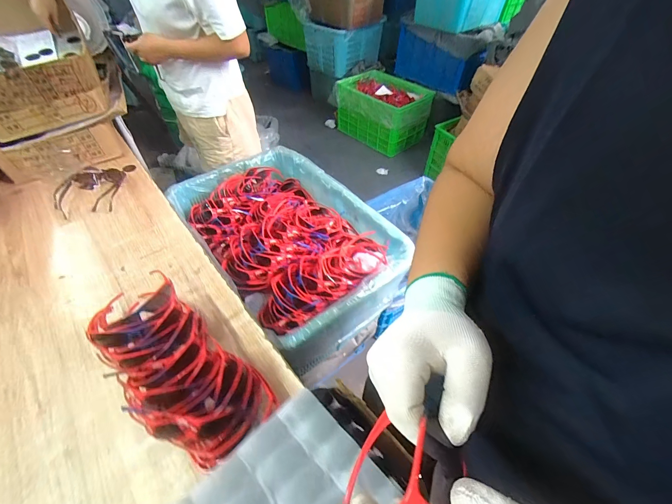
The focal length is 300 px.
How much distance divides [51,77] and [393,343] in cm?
112.3

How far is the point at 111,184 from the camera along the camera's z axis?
2.825ft

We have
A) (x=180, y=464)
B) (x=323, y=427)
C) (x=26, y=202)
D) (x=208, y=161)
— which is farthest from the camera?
(x=208, y=161)

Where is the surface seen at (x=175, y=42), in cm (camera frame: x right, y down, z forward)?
(-43.9, -57.5, 81.7)

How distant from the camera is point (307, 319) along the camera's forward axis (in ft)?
2.154

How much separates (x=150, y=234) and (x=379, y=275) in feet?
1.885

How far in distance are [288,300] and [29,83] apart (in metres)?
0.909

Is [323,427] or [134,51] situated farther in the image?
[134,51]

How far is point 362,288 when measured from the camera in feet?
2.286

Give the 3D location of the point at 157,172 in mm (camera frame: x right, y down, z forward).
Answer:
(-1338, -594, 2237)

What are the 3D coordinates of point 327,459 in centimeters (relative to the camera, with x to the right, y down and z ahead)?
(-1.0, 24.9, 35.7)

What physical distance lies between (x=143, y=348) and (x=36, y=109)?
0.827m

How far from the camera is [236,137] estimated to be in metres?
1.092

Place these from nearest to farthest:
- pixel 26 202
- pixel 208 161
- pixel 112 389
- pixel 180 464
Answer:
pixel 180 464 < pixel 112 389 < pixel 26 202 < pixel 208 161

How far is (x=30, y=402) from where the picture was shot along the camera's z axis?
48.9 cm

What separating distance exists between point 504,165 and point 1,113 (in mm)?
1195

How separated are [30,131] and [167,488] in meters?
0.995

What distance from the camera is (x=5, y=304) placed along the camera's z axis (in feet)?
1.969

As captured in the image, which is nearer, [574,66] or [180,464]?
[574,66]

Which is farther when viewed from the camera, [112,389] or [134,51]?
[134,51]

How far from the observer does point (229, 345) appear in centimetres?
55.9

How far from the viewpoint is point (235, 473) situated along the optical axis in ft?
1.078

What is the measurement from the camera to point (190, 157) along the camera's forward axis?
65.90 inches
